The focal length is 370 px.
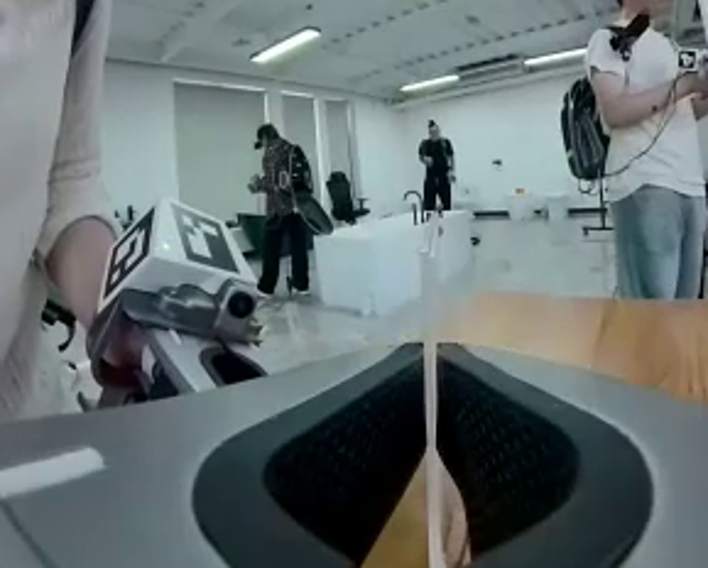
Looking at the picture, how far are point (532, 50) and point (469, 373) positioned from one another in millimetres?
4870

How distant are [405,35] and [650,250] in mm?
4122

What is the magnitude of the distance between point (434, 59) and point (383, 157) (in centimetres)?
152.2

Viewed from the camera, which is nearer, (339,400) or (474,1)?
(339,400)

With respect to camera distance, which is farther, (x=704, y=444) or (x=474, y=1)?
(x=474, y=1)

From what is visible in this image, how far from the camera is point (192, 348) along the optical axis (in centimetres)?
21.9

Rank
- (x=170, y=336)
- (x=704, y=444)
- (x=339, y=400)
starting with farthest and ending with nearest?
(x=170, y=336) → (x=339, y=400) → (x=704, y=444)

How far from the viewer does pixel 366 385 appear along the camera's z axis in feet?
0.292

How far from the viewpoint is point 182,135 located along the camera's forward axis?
174.53 inches

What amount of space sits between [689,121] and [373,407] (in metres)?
1.244

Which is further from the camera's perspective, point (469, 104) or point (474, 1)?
point (469, 104)

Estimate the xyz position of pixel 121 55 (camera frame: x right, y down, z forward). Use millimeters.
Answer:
(-2976, -2488, 3703)

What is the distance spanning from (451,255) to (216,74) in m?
3.847

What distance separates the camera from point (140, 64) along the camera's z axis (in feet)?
13.104

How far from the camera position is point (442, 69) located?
4.174m

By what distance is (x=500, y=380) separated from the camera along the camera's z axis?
8.3 centimetres

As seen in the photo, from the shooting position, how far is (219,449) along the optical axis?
6.5 centimetres

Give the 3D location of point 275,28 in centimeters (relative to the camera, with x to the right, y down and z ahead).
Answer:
(-102.3, -278.6, 356.0)

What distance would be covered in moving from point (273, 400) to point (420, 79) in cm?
508.2

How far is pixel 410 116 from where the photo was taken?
4.640 meters

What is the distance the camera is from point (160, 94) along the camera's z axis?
4.229m

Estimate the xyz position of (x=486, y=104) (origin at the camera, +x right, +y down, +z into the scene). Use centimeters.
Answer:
(167.2, -226.2, 414.5)

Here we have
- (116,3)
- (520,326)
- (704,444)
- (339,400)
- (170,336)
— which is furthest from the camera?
(116,3)
